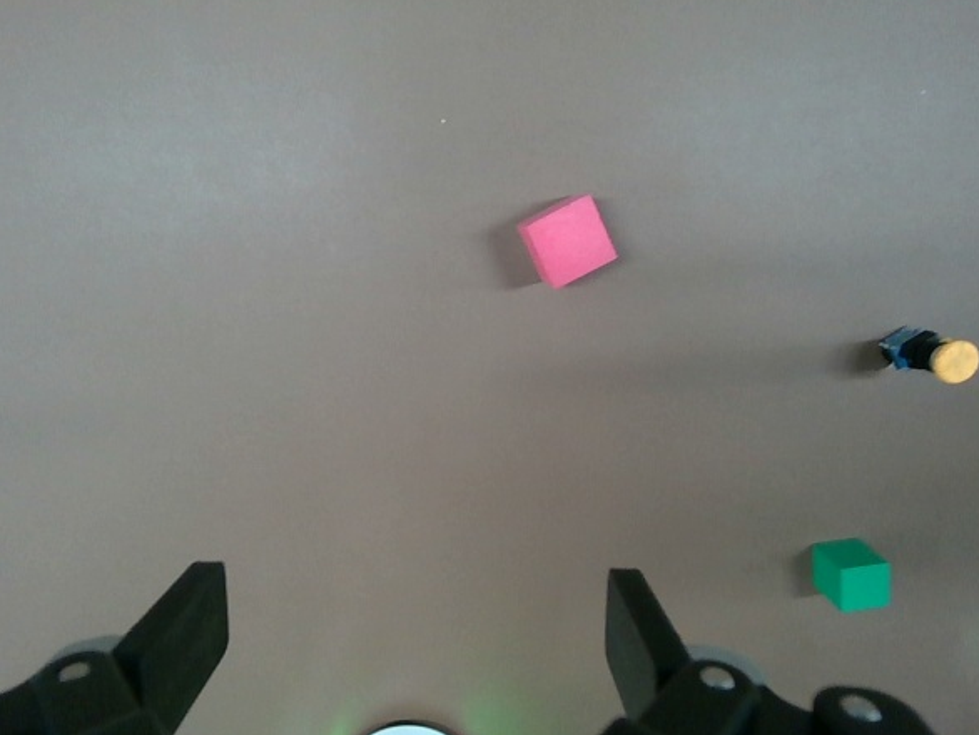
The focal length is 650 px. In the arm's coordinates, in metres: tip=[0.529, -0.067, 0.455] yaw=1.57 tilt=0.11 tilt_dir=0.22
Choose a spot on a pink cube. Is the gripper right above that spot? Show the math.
Pink cube: at (570, 244)
Where the gripper would land: (435, 332)
Gap right in the picture ≈ 0.116 m
Gap up in the picture ≈ 0.081 m
Picture right, in the arm's axes = (cos(yaw), sin(yaw)) = (cos(1.57), sin(1.57)) = (0.001, 1.000)
Picture up, in the arm's axes = (-sin(yaw), cos(yaw)) = (-1.000, 0.001)
Move = gap right × picture right + gap up × picture up = 0.116 × (0.001, 1.000) + 0.081 × (-1.000, 0.001) = (-0.081, 0.116) m
Goal = tip + move = (0.529, -0.067) + (-0.081, 0.116) = (0.448, 0.049) m
Length of the move = √((-0.081)² + 0.116²) = 0.141 m
Lined up (within 0.02 m)? 0.141 ≥ 0.02, so no
